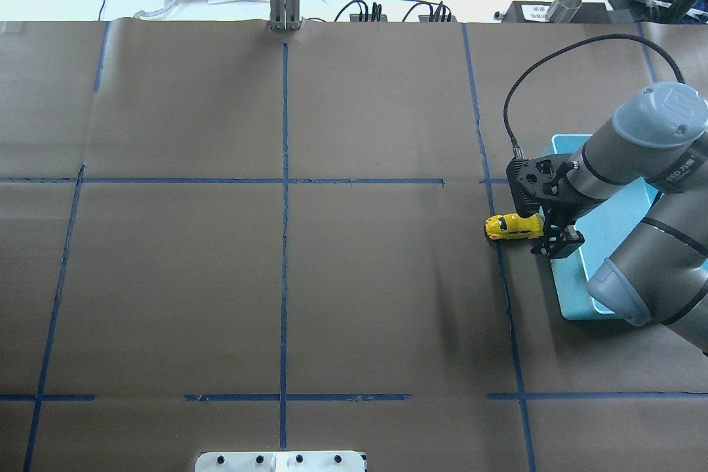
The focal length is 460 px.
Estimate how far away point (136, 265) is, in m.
0.831
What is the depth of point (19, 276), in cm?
82.4
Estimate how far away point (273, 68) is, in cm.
98.9
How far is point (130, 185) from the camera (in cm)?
89.1
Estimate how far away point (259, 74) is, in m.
0.987
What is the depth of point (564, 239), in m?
0.669
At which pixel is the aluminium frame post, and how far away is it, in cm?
(284, 15), 99.3 cm
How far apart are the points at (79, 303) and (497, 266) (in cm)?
75.2
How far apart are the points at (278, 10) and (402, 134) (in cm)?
38.2
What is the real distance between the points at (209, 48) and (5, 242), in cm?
57.6
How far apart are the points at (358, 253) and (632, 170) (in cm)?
43.1
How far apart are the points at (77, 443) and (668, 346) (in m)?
1.004
